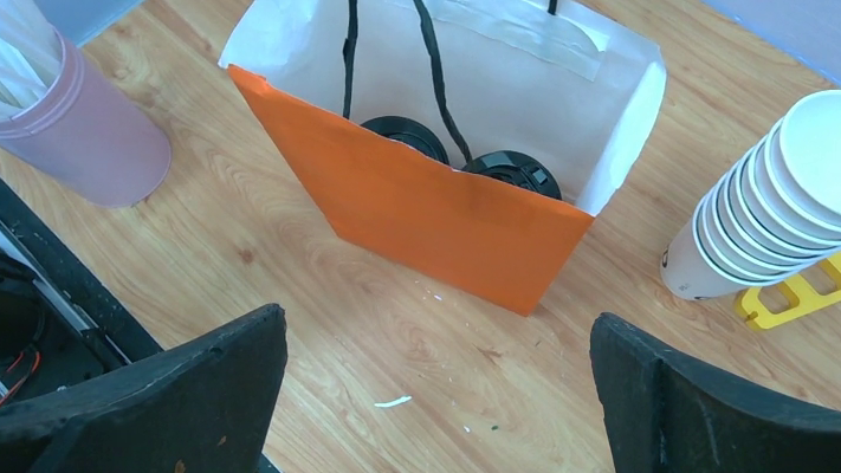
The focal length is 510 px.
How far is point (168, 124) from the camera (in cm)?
56.0
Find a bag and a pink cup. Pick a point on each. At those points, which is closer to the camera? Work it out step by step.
Bag: pixel (555, 79), depth ≈ 33.6 cm
Pink cup: pixel (84, 134), depth ≈ 43.5 cm
Compare the depths: 33.6 < 43.5
Answer: bag
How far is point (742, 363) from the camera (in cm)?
48.1
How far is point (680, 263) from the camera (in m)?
0.450
